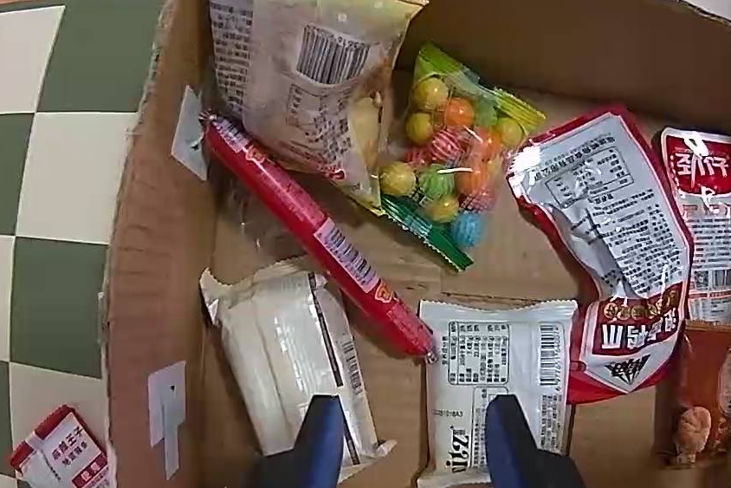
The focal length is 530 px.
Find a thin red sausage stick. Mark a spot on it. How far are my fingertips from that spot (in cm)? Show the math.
Where the fingertips would meet: at (413, 410), depth ≈ 13.1 cm
Thin red sausage stick: at (320, 236), depth ≈ 23.4 cm
Forward = object depth - fingertip depth = 23.4 - 13.1 = 10.3 cm
Right of the fingertips ≈ -4.1 cm
Down from the fingertips ≈ -5.0 cm
Total distance = √(forward² + right² + down²) = √(10.3² + (-4.1)² + (-5.0)²) = 12.2 cm
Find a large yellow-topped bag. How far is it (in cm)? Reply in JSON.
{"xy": [302, 62], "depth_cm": 17.7}
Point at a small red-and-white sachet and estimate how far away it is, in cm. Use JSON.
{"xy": [68, 465], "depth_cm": 24.0}
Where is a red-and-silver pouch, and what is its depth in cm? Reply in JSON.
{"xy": [614, 236], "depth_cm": 27.0}
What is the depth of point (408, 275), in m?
0.27
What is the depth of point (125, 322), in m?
0.16
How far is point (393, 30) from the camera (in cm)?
16.9
